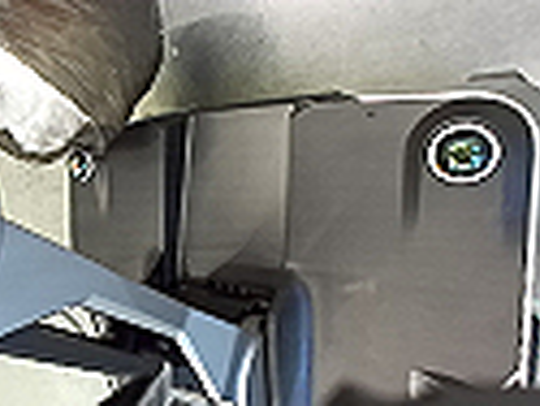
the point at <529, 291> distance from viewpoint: 0.348 m
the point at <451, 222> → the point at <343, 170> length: 0.111 m
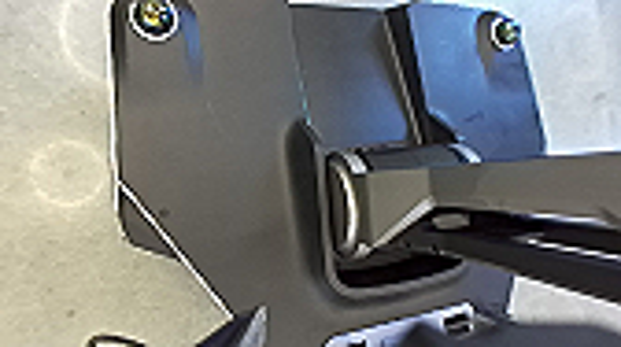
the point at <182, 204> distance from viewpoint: 0.380 m
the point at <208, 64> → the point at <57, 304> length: 0.557 m
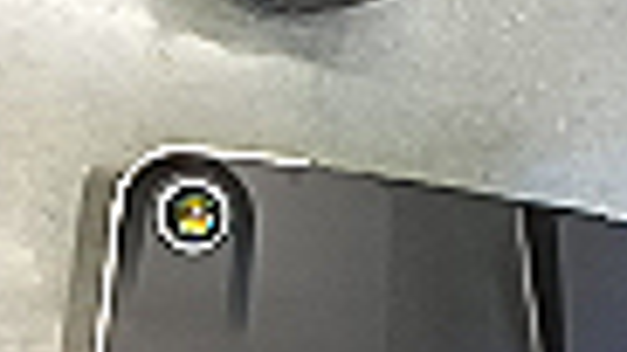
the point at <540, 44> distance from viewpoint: 1.021 m
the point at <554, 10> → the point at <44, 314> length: 0.888 m
